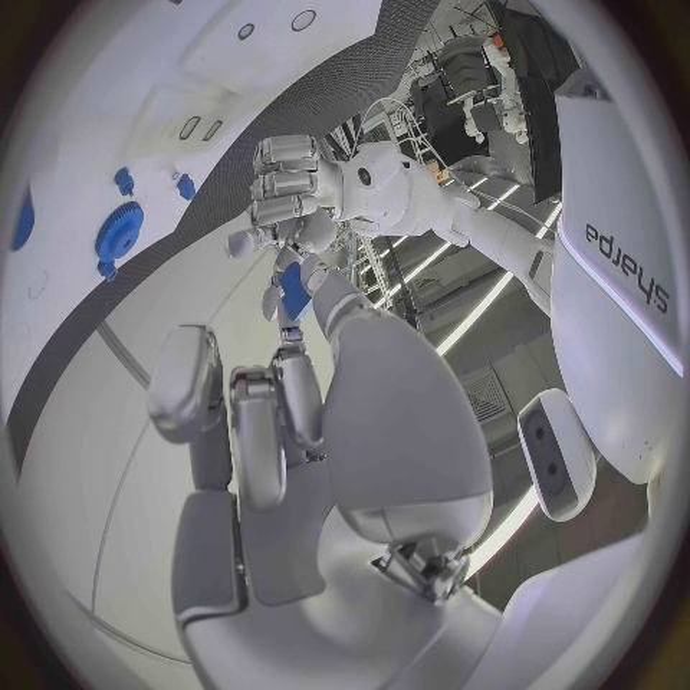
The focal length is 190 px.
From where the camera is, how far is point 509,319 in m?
2.20

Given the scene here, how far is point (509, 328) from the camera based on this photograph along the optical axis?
217.3 centimetres

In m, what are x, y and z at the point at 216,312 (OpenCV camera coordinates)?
(-0.729, -0.158, 1.027)

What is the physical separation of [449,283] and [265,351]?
3.27m

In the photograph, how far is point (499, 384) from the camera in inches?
82.55

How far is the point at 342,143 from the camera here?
0.62 metres

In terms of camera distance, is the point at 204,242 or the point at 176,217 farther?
the point at 204,242

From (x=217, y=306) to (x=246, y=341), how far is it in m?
0.25

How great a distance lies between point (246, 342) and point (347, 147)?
1.02 metres

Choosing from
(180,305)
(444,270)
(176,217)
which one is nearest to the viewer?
(176,217)

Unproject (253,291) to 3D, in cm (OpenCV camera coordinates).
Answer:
(-54.3, -28.1, 116.7)

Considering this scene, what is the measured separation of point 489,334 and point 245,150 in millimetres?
3215

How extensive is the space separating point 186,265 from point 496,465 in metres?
3.61

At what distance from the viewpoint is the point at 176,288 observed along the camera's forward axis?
867mm

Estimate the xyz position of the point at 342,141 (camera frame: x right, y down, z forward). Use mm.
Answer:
(18, -654, 616)

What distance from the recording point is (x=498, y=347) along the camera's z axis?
2.24 metres

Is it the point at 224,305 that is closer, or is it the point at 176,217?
the point at 176,217

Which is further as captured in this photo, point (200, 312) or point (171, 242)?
point (200, 312)

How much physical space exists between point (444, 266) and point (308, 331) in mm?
3037

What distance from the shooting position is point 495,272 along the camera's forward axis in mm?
2536

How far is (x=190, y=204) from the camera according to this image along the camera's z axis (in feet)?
0.79

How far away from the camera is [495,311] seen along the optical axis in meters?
2.39

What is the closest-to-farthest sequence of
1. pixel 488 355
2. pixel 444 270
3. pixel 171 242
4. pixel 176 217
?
pixel 176 217 < pixel 171 242 < pixel 488 355 < pixel 444 270
